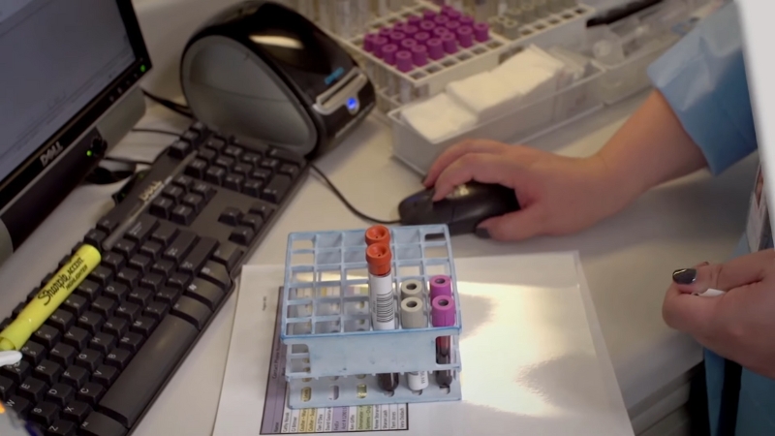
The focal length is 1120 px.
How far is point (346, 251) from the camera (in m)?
0.885
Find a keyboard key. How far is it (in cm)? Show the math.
Position in the image: (148, 370)
Endpoints: (113, 418), (200, 303)
Apparent span = √((200 − 113)² + (418 − 303)²) = 144 px
Real span ≈ 11.0 cm
Distance = focal length × real span / apparent span = 1120 × 11.0 / 144 = 85.6 cm
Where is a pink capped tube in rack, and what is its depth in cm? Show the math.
Position in the image: (443, 342)
Endpoints: (443, 295), (445, 387)
Apparent span = √((445 − 443)² + (387 − 295)²) = 92 px
Real span ≈ 6.6 cm
Distance = focal length × real span / apparent span = 1120 × 6.6 / 92 = 80.3 cm
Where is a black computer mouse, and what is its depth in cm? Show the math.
Position in the image: (458, 206)
Endpoints: (398, 214), (516, 200)
Apparent span = √((516 − 398)² + (214 − 200)²) = 119 px
Real span ≈ 10.5 cm
Distance = focal length × real span / apparent span = 1120 × 10.5 / 119 = 98.8 cm
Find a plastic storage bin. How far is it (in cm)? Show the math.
Position in the image: (502, 124)
Endpoints: (393, 153), (599, 95)
Apparent span = √((599 − 393)² + (153 − 95)²) = 214 px
Real span ≈ 20.8 cm
Distance = focal length × real span / apparent span = 1120 × 20.8 / 214 = 108.9 cm
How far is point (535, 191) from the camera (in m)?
0.981
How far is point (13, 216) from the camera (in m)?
0.966
